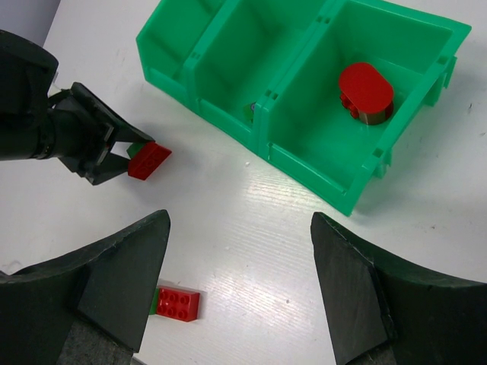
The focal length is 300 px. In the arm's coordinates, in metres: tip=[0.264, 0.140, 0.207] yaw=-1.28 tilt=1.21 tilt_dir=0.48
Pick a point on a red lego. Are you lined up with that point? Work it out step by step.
Red lego: pixel (176, 304)
Going straight down, the gripper lands at: (326, 246)
Error right in the image ≈ -0.176 m
Error up in the image ≈ -0.063 m
Image right, in the arm's axes = (cos(yaw), sin(yaw)) = (cos(-1.28), sin(-1.28)) = (0.287, -0.958)
Image up, in the arm's axes = (-sin(yaw), cos(yaw)) = (0.958, 0.287)
Move = error right · image right + error up · image up = -0.176 · (0.287, -0.958) + (-0.063) · (0.958, 0.287) = (-0.111, 0.151) m
Target = tip + move = (0.264, 0.140) + (-0.111, 0.151) = (0.153, 0.291) m
Distance to move = √((-0.111)² + 0.151²) = 0.187 m
Lined up (within 0.02 m)? 0.187 ≥ 0.02, so no
